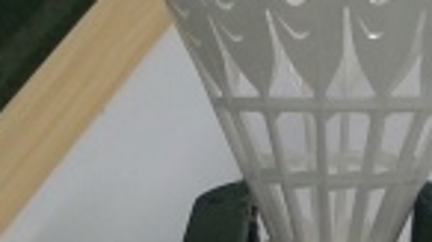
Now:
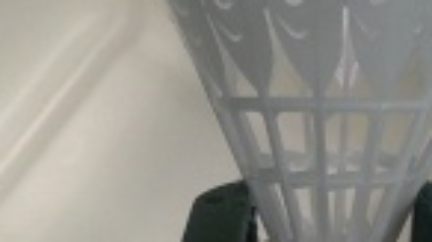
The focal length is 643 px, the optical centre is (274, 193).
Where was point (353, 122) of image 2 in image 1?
moved
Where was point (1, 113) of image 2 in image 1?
out of view
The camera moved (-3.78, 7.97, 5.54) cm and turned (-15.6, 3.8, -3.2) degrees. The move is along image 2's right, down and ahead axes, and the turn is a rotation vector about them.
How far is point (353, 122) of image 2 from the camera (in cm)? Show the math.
In image 1: it moved, so can't triangulate
Estimated depth ~ 7.6 cm
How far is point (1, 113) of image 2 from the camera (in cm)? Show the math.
In image 1: out of view, so can't triangulate
Estimated depth ~ 32.7 cm
